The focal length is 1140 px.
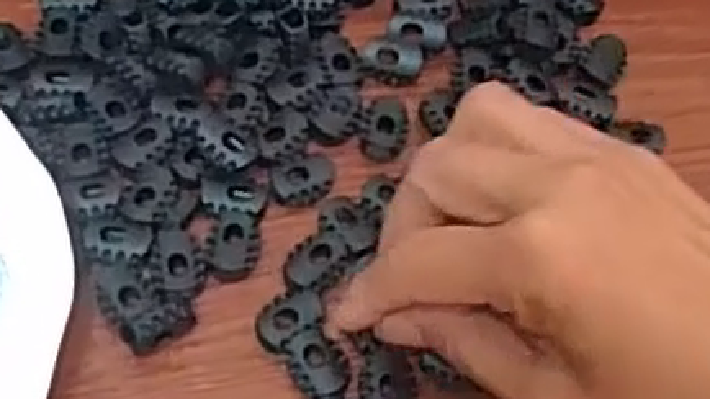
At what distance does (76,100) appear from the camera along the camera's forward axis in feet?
1.294

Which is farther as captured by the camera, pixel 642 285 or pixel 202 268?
pixel 202 268

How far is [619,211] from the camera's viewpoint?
295 millimetres

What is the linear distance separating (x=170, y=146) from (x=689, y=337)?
18.7 centimetres

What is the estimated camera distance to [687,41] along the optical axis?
1.440ft

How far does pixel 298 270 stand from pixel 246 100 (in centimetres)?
6.8

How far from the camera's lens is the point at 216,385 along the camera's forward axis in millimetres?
365

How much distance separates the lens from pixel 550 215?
0.948 feet

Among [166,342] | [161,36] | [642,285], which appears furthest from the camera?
[161,36]

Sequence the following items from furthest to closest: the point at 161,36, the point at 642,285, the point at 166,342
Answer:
the point at 161,36
the point at 166,342
the point at 642,285

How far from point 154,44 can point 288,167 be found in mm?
66

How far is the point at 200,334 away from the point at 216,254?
2.6 centimetres

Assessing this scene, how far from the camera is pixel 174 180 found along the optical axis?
385 millimetres

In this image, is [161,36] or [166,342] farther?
[161,36]

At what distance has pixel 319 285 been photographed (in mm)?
369

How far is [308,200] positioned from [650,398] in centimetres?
14.1

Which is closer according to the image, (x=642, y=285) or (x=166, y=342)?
(x=642, y=285)

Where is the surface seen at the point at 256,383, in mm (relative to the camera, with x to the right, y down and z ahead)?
(-31, 58, 366)

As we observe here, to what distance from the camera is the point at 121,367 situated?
0.361 m

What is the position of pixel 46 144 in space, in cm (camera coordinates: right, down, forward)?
(-10.4, -1.9, 38.6)

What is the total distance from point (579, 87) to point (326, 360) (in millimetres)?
140

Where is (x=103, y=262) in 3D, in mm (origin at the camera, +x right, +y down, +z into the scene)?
(-80, 20, 367)

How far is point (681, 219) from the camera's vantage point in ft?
0.997
